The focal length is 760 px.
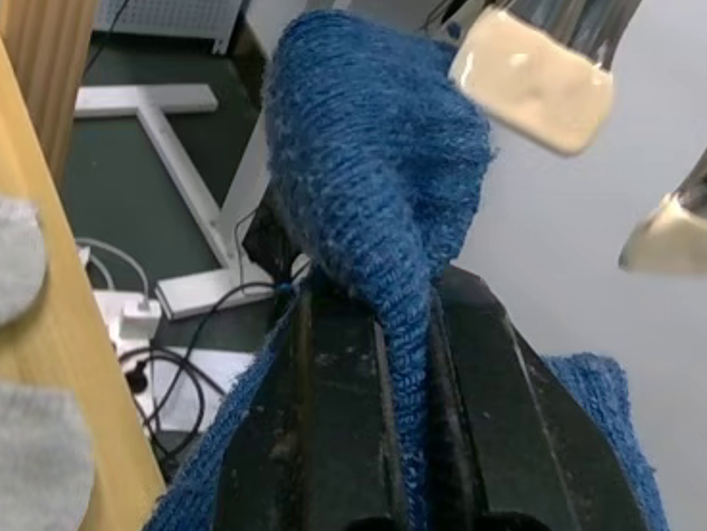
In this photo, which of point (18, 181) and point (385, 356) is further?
point (18, 181)

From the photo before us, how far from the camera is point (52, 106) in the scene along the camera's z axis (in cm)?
38.5

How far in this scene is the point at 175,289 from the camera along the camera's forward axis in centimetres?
108.8

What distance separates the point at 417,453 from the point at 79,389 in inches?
7.56

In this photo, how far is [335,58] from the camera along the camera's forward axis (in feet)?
0.315

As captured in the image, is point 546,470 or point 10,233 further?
point 10,233

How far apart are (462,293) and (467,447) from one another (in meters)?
0.023

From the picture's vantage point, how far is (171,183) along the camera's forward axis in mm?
1258

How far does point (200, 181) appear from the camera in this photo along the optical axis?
1.262 m

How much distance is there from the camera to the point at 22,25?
34.4 cm

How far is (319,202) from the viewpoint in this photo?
0.278ft

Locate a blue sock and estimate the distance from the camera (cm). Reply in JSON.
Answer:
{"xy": [369, 172], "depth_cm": 8.7}

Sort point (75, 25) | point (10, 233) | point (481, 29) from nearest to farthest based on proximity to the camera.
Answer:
point (481, 29) < point (10, 233) < point (75, 25)

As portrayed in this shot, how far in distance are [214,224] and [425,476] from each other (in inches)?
45.20

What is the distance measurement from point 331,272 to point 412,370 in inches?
0.55

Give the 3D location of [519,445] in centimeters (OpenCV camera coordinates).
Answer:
(1.4, 1.5, 6.7)

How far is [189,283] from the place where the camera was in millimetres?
1103

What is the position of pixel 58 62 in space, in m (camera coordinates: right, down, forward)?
(-0.149, -0.102, 0.367)
